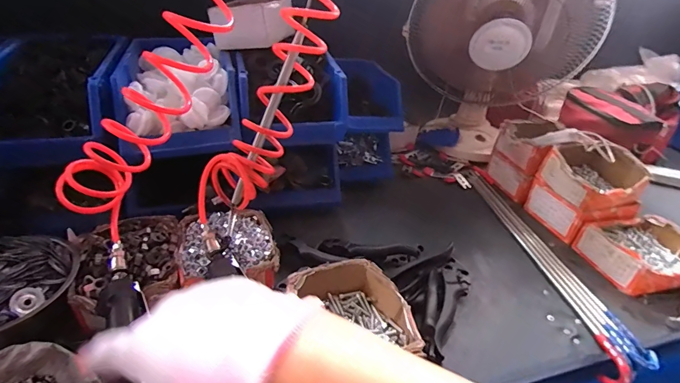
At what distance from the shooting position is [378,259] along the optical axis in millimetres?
659

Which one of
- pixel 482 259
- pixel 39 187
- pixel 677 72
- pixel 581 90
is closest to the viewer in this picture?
pixel 39 187

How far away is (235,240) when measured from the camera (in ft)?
1.903

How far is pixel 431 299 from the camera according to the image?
0.592 m

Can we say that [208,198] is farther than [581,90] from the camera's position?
No

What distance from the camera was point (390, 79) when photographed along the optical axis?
91.6cm

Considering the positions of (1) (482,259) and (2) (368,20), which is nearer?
(1) (482,259)

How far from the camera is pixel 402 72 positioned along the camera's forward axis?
1.327 meters

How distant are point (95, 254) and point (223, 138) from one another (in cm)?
26.5

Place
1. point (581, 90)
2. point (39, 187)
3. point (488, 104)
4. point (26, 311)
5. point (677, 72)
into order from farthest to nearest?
1. point (677, 72)
2. point (488, 104)
3. point (581, 90)
4. point (39, 187)
5. point (26, 311)

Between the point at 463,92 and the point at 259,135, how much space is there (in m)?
0.765

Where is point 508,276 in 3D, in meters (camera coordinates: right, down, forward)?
(0.297, 0.150, 0.699)

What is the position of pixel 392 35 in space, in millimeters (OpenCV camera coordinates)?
(170, -514, 1244)

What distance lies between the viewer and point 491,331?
60.1cm

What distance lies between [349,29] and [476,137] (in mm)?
508

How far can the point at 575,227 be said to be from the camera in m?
0.774

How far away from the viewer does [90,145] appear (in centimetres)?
51.2

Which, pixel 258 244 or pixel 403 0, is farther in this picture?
pixel 403 0

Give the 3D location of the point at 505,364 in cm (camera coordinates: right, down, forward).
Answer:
(22.9, 24.2, 55.2)

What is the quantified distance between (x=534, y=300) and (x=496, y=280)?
6.2cm

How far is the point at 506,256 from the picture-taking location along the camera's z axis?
743mm

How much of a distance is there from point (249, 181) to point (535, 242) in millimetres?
588

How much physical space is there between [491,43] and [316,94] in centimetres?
46.0
